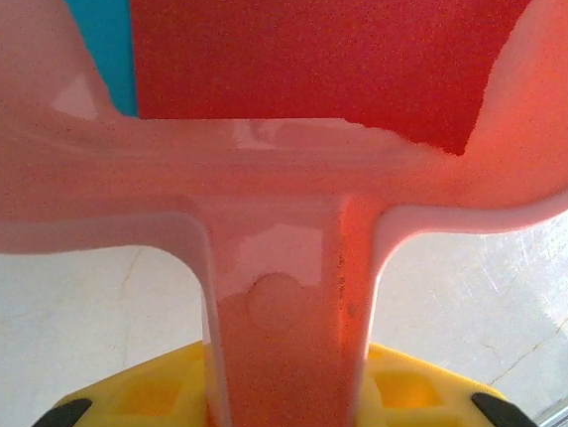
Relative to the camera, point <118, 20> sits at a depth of 7.5 centimeters.
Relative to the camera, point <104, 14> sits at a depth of 7.5 centimeters.
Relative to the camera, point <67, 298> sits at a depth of 11.1 centimeters.
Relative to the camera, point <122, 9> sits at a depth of 7.4 centimeters.
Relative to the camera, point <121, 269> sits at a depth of 11.1 centimeters.
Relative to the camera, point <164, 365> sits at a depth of 7.6 centimeters.
